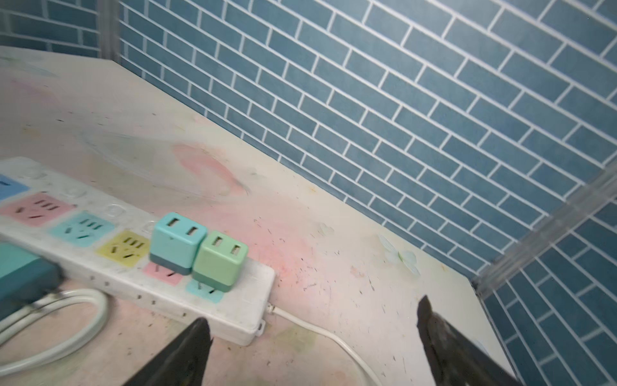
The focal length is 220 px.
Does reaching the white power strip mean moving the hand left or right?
In this image, the white power strip sits on the gripper's left.
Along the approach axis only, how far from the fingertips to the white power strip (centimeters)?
Looking down the gripper's axis, the fingertips are behind the white power strip by 8.0 cm.
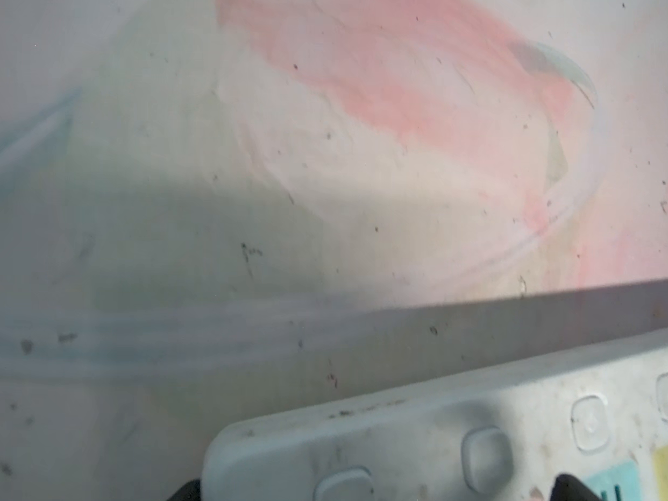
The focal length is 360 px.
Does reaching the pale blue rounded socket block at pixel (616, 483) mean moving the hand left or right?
In this image, the pale blue rounded socket block at pixel (616, 483) sits on the gripper's right.
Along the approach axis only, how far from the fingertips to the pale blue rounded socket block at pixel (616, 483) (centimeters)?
Looking down the gripper's axis, the fingertips are behind the pale blue rounded socket block at pixel (616, 483) by 2.0 cm.
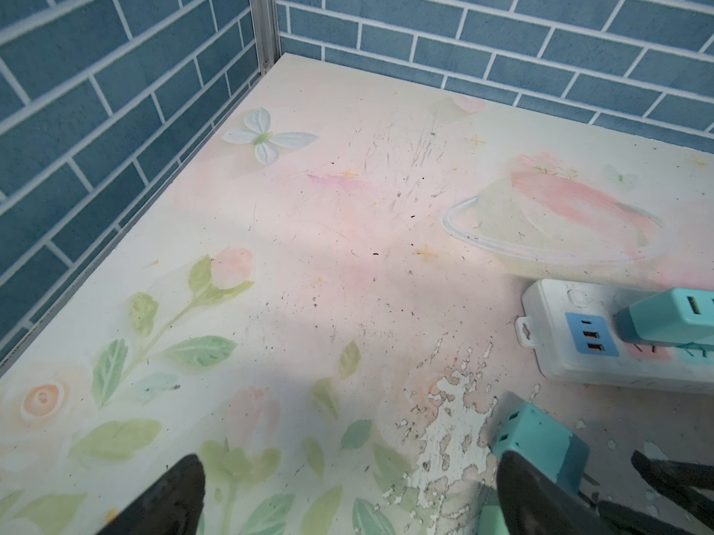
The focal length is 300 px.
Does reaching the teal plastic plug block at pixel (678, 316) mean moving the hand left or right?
In this image, the teal plastic plug block at pixel (678, 316) sits on the gripper's right.
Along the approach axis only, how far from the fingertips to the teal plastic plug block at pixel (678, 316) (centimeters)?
Looking down the gripper's axis, the fingertips are behind the teal plastic plug block at pixel (678, 316) by 11.1 cm.
